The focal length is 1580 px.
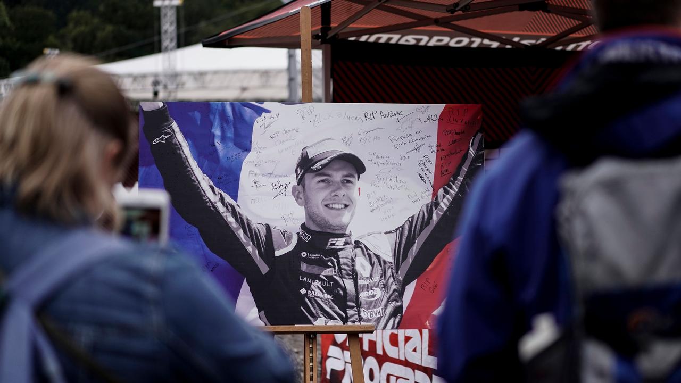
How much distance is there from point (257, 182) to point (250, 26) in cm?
271

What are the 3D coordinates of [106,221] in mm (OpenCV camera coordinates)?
(-393, 50, 2652)

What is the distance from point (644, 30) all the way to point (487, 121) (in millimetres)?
10311

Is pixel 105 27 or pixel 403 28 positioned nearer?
pixel 403 28

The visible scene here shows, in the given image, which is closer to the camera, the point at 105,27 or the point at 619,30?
the point at 619,30

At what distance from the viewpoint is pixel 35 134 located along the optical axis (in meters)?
2.11

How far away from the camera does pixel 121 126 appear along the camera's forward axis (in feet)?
7.30

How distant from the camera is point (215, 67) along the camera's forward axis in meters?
35.2

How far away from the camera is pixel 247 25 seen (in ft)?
34.1

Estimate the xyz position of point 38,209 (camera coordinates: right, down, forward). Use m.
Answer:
(-0.40, 0.02, 2.08)

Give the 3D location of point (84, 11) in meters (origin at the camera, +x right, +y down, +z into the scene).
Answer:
(-12.45, -8.75, 76.62)

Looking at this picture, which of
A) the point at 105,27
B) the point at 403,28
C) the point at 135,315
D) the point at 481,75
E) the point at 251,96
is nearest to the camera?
the point at 135,315

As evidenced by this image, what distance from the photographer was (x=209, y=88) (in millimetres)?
35781

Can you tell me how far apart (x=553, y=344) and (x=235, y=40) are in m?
9.25

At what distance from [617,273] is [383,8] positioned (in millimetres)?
7711

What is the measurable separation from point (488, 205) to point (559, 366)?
11.0 inches

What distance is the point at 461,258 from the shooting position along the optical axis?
2.27m

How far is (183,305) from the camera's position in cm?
205

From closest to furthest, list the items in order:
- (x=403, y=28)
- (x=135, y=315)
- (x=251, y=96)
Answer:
(x=135, y=315), (x=403, y=28), (x=251, y=96)

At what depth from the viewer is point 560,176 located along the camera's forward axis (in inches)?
84.4

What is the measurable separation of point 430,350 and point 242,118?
194 cm

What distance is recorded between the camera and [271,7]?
78.4m

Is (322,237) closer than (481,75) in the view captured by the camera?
Yes
